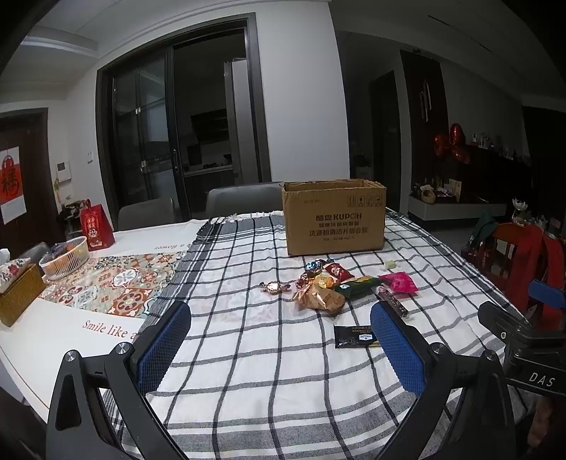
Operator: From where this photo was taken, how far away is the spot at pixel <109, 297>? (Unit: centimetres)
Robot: 39.0
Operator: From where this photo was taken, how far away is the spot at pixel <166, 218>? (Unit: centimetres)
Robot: 88.3
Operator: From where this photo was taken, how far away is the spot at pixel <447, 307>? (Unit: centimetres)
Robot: 27.5
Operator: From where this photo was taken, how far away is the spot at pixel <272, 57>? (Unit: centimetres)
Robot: 115.9
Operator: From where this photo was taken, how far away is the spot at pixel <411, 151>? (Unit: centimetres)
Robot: 214.5
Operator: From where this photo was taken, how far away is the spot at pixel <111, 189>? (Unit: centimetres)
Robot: 154.8
